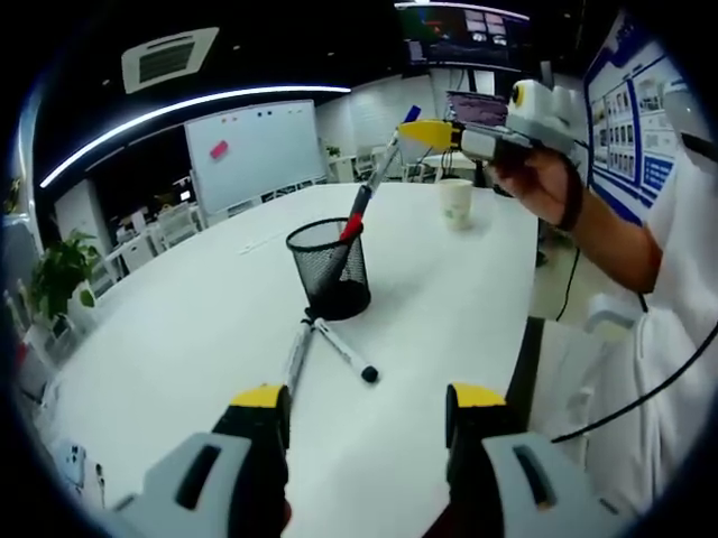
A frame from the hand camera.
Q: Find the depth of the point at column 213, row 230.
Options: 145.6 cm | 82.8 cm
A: 82.8 cm
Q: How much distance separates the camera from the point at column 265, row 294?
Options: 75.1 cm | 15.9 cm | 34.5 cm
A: 34.5 cm
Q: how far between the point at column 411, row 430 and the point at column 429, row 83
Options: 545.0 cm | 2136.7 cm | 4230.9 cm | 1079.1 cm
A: 545.0 cm
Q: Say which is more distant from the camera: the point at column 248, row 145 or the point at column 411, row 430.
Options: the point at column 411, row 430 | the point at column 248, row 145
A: the point at column 248, row 145
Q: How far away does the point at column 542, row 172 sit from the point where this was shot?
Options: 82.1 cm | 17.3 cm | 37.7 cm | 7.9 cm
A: 17.3 cm
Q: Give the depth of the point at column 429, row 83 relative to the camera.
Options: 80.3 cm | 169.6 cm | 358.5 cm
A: 358.5 cm
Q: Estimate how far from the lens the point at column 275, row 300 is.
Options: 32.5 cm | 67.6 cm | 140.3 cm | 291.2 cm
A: 32.5 cm
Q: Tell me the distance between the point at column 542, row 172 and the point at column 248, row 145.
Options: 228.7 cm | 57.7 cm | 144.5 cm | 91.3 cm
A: 144.5 cm
